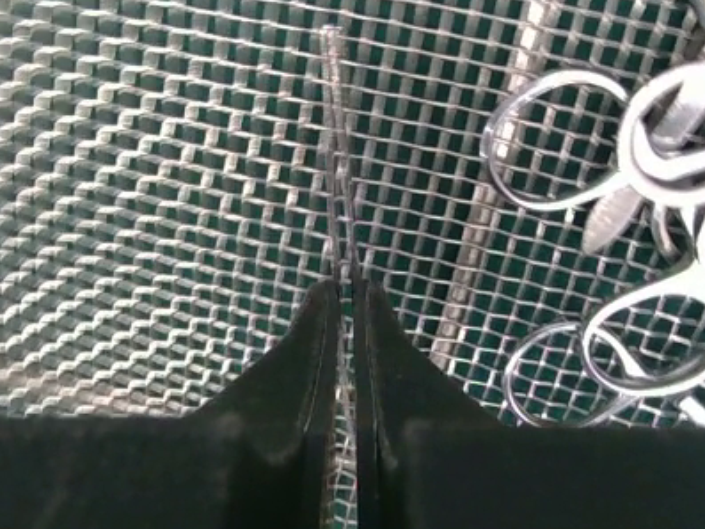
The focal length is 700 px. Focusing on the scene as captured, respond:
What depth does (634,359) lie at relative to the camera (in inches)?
6.47

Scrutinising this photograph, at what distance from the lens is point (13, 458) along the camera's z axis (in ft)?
0.11

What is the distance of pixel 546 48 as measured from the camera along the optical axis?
137mm

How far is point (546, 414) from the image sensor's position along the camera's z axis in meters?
0.18

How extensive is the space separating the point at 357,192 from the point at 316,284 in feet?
0.09

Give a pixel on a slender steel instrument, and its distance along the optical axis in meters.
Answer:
[341, 155], 0.156 meters

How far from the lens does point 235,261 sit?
0.567 ft

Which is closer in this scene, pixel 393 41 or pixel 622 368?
pixel 393 41

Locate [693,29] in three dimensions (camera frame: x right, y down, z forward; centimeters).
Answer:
(6.6, -4.5, 13.0)

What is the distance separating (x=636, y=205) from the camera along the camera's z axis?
0.15 metres

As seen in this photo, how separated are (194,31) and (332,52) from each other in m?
0.03

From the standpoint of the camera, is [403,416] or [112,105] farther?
[112,105]

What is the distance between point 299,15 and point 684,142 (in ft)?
0.27

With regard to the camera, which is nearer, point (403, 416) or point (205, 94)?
point (403, 416)

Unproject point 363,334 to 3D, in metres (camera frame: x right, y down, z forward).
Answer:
(0.002, 0.011, 0.110)

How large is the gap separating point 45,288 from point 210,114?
2.78 inches

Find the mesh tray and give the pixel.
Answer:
(55,41)

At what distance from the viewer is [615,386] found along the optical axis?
0.17 meters

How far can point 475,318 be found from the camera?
169mm
